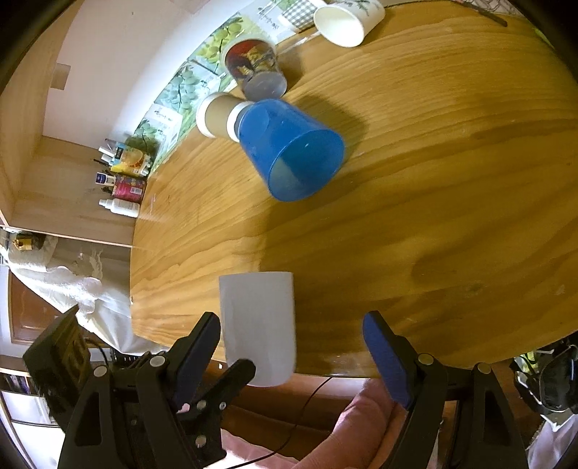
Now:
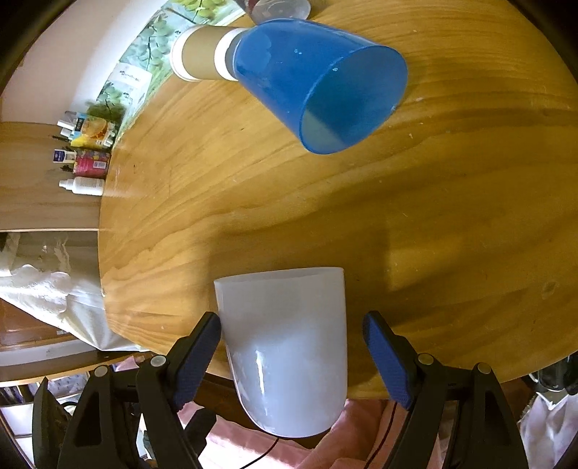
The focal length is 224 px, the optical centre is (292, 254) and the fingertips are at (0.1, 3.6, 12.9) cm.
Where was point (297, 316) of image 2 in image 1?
[267, 309]
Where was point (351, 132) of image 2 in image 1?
[314, 183]
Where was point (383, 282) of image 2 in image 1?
[342, 284]
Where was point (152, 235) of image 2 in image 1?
[181, 253]
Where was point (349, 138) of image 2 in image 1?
[312, 187]
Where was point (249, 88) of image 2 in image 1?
[245, 152]
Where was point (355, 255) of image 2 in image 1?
[320, 266]
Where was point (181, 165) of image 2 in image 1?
[207, 202]
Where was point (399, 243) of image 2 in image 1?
[354, 255]
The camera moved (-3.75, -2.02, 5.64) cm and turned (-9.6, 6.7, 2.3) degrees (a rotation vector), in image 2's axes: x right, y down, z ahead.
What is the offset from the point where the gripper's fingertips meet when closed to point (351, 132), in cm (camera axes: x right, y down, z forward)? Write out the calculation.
Same point in image 1: (314, 183)
Lens distortion: too large to triangulate
Estimated depth ≈ 11.0 cm
Right of the camera ≈ 3.4 cm
Down from the camera ≈ -6.9 cm
From the fingertips = (right, down, depth) - fingertips = (3.4, -6.9, 11.0) - (0.1, 3.6, 12.9) = (3.3, -10.5, -1.9) cm
Would the fingertips close on that exact spot? no
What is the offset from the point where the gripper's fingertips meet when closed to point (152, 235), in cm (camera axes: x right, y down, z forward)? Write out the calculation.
Same point in image 1: (181, 253)
Lens distortion: too large to triangulate
Estimated depth ≈ 23.3 cm
Right of the camera ≈ -17.1 cm
Down from the camera ≈ -2.4 cm
From the fingertips = (right, down, depth) - fingertips = (-17.1, -2.4, 23.3) - (0.1, 3.6, 12.9) = (-17.2, -6.0, 10.4) cm
Would the fingertips close on that exact spot? no
